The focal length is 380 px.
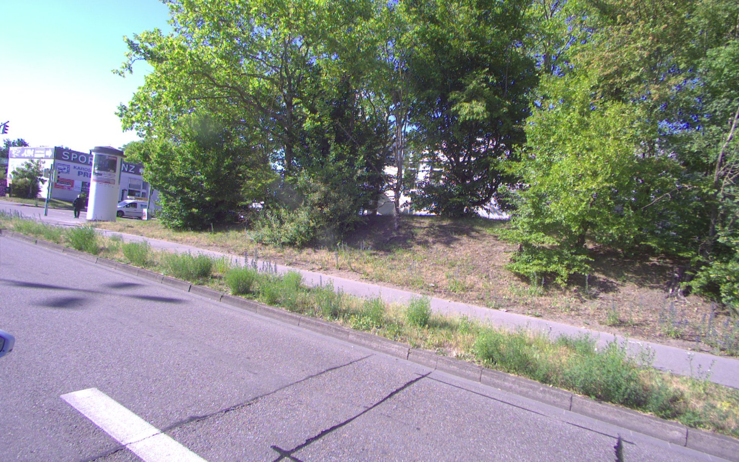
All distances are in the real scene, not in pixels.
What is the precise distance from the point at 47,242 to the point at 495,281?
1371cm

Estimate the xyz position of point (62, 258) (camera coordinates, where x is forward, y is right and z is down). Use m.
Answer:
(10.18, -8.27, 0.44)

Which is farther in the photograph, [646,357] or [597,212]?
[597,212]

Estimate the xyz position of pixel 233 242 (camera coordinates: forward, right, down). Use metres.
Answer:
(15.06, -5.44, 0.05)

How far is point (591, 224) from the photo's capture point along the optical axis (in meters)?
10.6

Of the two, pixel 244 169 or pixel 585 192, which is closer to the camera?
pixel 585 192

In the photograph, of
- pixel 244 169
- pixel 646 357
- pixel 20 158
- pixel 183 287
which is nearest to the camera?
pixel 646 357

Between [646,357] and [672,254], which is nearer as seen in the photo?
[646,357]

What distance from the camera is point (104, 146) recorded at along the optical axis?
20759 millimetres

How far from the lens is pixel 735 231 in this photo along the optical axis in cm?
815

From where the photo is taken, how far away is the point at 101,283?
7.56 m

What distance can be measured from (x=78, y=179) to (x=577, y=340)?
191 ft

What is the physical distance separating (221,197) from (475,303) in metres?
12.1

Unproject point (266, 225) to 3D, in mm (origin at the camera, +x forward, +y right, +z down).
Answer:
(14525, -3998, -601)

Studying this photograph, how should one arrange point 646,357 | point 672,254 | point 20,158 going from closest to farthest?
point 646,357 → point 672,254 → point 20,158

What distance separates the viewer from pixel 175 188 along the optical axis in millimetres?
16731

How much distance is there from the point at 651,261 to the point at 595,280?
1.87m

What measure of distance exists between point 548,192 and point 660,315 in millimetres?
3823

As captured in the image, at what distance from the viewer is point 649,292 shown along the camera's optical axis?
8.99 m

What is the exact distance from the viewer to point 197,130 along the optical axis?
702 inches

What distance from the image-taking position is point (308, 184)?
14695mm

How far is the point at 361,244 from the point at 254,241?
4401 millimetres

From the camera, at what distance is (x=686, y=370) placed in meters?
5.56
